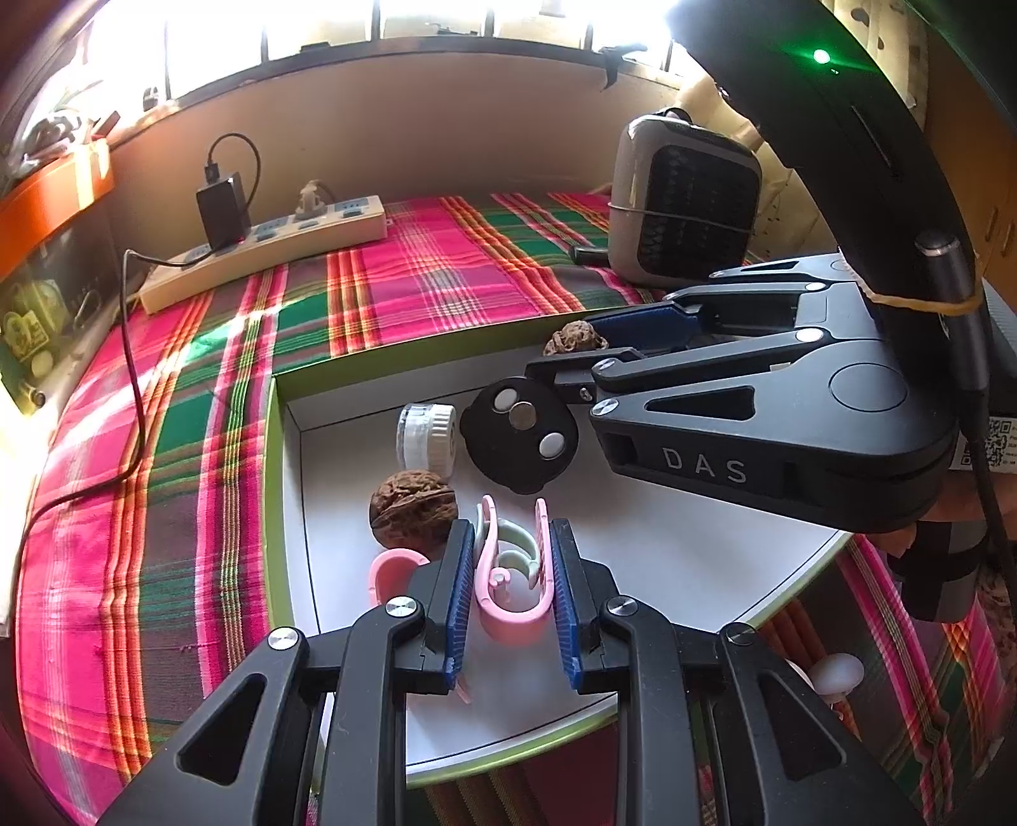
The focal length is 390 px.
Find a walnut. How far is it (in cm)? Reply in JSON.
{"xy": [414, 509], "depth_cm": 11.8}
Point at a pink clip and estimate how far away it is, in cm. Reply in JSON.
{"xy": [506, 626], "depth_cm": 9.9}
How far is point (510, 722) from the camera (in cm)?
9.5
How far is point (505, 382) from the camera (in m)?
0.154
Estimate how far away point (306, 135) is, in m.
0.318
